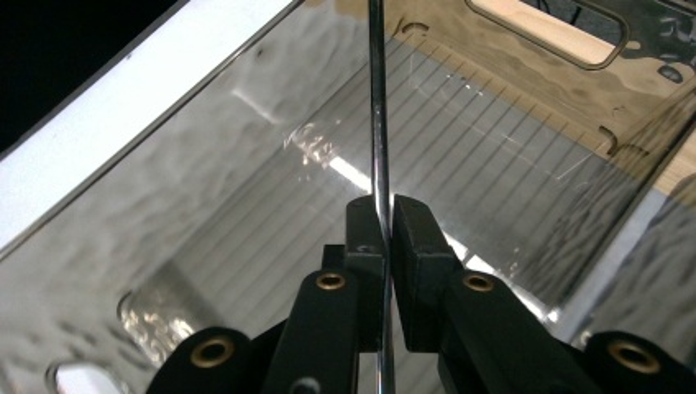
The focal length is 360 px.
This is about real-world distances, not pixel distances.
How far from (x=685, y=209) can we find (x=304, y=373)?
221mm

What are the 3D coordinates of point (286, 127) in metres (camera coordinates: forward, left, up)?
(0.209, 0.036, 0.041)

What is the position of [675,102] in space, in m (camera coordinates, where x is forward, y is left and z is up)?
(0.158, -0.146, 0.042)

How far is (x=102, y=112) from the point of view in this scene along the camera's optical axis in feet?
0.795

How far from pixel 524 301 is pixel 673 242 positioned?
0.080 m

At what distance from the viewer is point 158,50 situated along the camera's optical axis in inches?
10.08

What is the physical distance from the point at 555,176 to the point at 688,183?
6.3 cm

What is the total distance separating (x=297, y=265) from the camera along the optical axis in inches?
7.50

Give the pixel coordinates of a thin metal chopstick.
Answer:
(376,105)

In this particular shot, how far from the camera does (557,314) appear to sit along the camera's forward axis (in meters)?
0.169

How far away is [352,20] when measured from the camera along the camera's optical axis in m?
0.197

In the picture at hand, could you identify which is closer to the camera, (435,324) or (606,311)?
(435,324)

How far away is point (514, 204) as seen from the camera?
0.190m

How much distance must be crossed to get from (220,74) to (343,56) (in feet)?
0.278

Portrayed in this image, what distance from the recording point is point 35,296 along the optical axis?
14.4 cm

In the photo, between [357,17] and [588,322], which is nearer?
[588,322]

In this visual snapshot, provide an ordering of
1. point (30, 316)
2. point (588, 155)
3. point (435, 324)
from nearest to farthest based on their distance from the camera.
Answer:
1. point (435, 324)
2. point (30, 316)
3. point (588, 155)

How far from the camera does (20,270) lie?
0.439 feet
